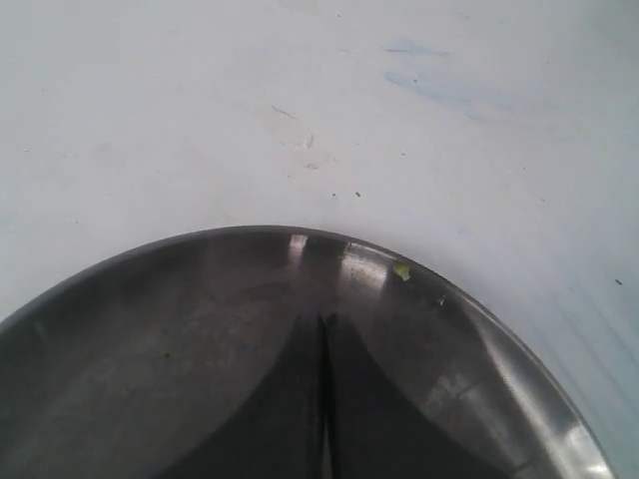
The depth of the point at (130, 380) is 0.178 meters.
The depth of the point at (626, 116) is 0.397 meters.
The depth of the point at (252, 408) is 0.077 meters.
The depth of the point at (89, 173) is 0.224 meters.
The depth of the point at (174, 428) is 0.173 meters.
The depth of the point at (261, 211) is 0.236 meters.
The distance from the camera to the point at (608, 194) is 0.331 meters.
